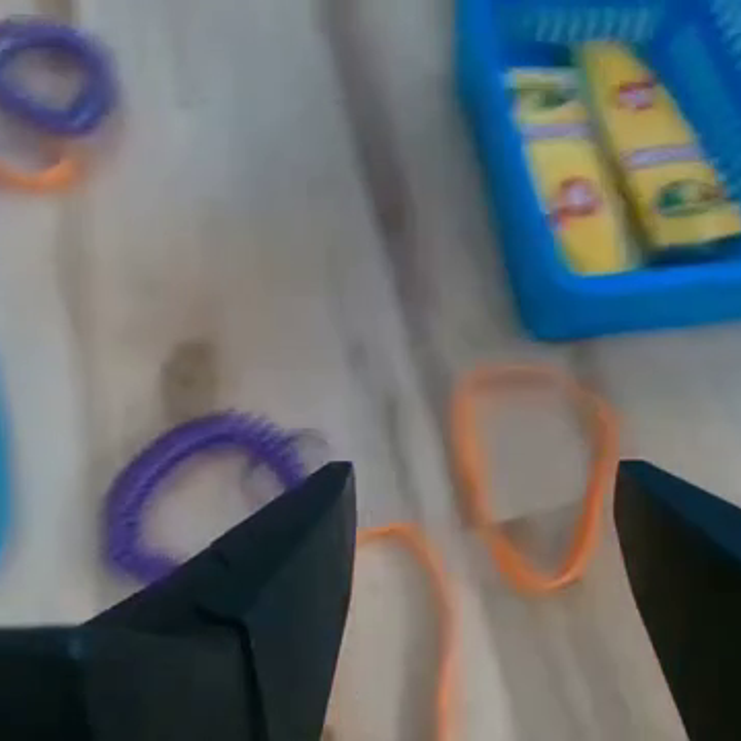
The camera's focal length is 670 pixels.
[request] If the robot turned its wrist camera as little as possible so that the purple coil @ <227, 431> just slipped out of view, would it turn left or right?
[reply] right
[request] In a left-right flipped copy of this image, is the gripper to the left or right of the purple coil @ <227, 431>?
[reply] left
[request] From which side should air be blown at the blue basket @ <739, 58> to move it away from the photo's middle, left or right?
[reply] left
